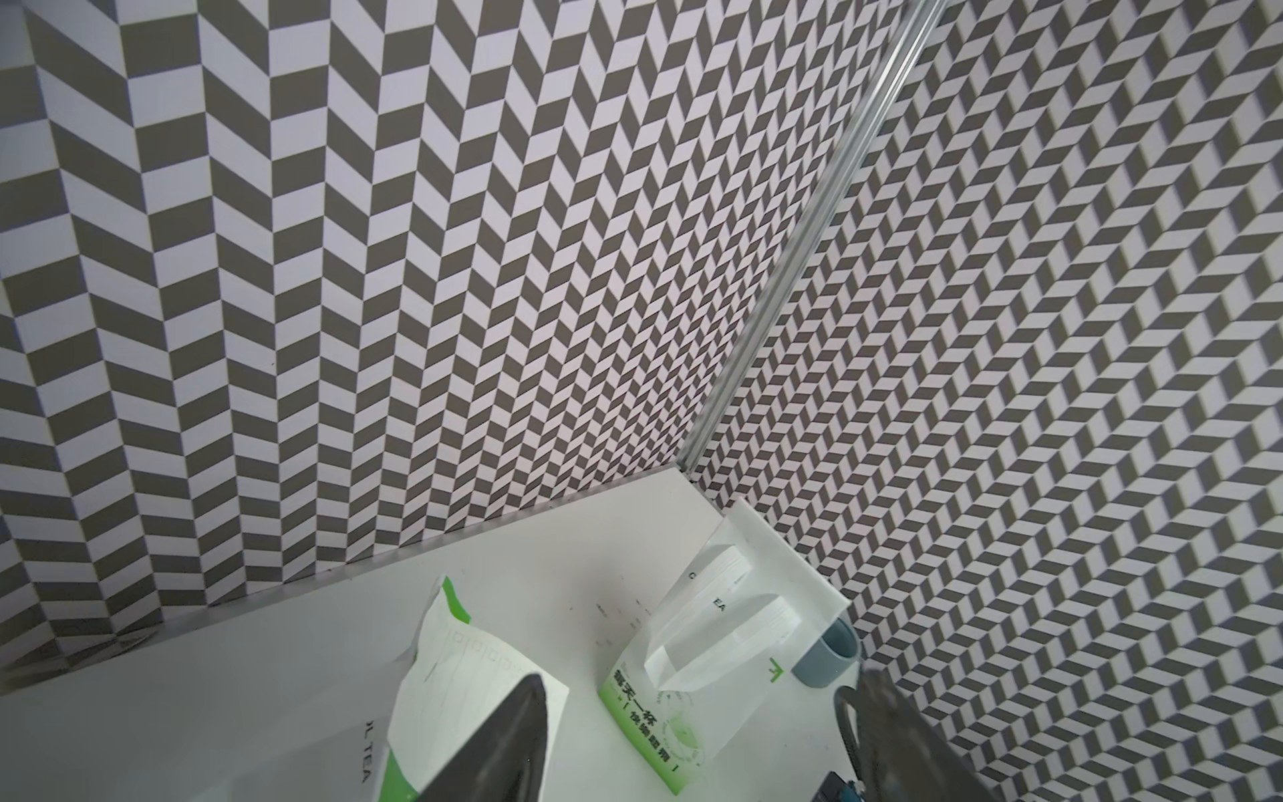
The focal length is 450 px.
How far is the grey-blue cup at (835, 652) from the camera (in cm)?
58.3
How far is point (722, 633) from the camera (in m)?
0.376
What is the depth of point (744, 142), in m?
0.497
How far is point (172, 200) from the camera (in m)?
0.235
